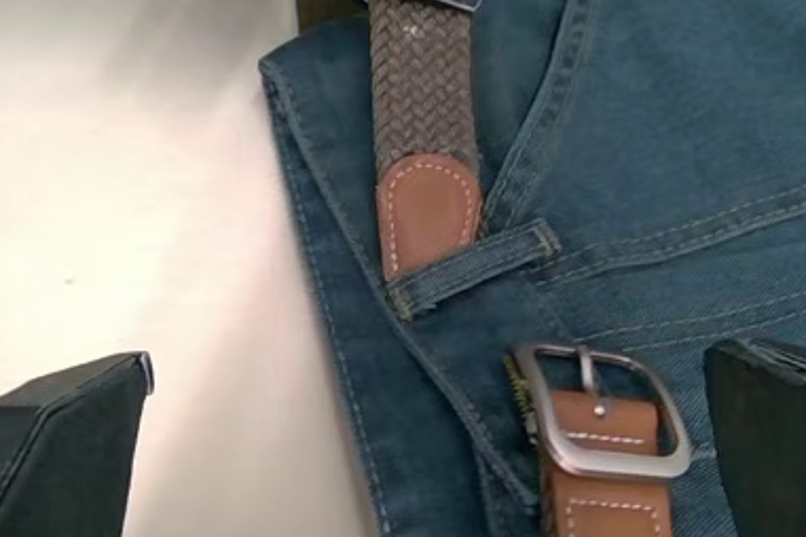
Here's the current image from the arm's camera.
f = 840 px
How far is the strap at x=606, y=527 from where the picture was taken? Answer in m. 0.189
Estimate the silver buckle at x=582, y=461's real width, not how big it looks in the image. Answer in m. 0.036
From this vantage point, how far off is the silver buckle at x=582, y=461? Answer in m. 0.194
